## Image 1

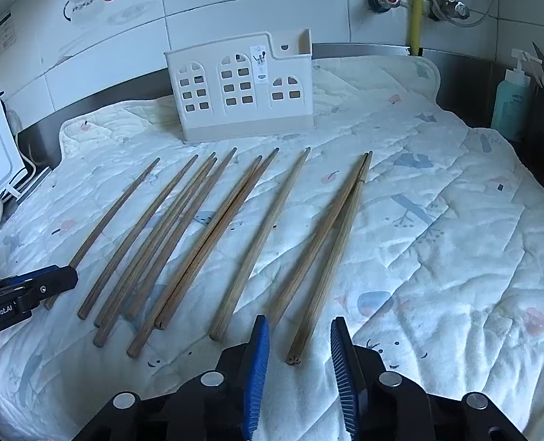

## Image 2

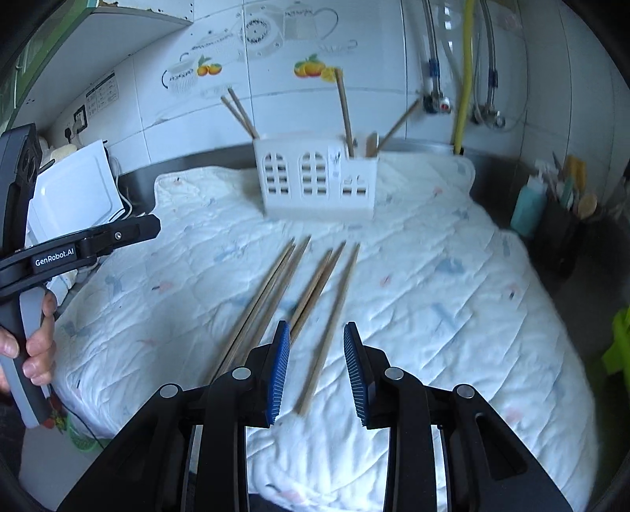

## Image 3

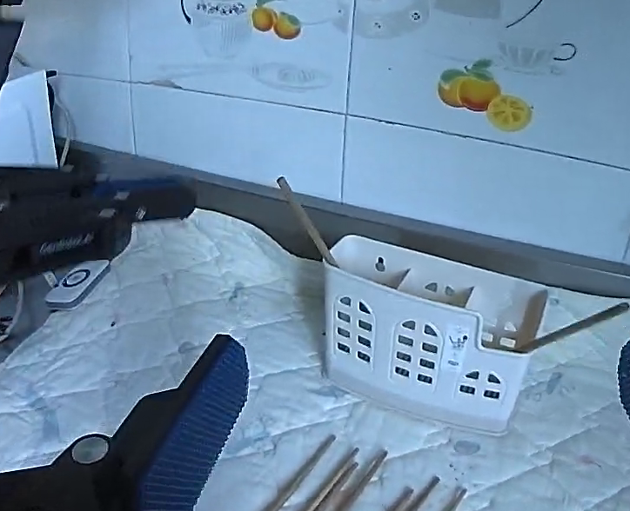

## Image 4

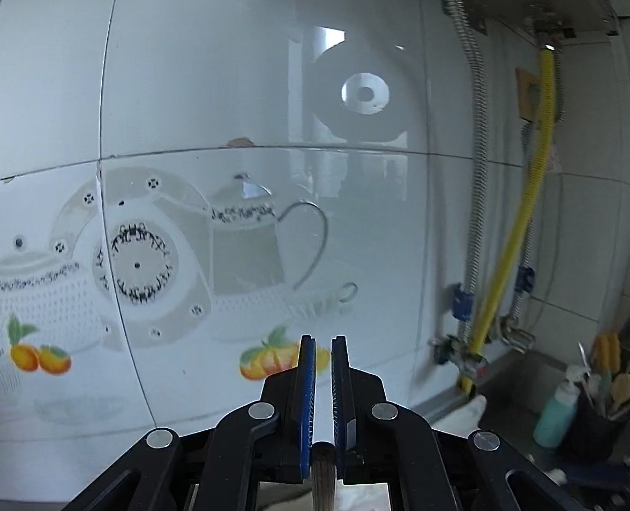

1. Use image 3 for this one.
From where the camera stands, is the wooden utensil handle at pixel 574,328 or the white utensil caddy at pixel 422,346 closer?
the wooden utensil handle
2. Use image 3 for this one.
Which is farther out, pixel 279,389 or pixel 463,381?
pixel 279,389
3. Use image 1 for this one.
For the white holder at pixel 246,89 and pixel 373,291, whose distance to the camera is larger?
the white holder at pixel 246,89
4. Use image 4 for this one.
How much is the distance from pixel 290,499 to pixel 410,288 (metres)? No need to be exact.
0.31 metres
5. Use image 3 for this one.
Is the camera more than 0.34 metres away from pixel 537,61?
yes
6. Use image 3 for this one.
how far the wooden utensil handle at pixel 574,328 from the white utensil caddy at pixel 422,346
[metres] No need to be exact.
0.13 metres
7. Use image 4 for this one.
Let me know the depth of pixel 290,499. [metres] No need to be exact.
0.34 metres
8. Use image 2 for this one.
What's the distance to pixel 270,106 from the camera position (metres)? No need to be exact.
0.43 metres
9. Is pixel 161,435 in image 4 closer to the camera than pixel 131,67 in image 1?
yes
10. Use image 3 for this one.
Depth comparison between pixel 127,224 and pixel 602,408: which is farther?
pixel 602,408
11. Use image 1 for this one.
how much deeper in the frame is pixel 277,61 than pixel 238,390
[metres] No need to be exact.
0.26 metres
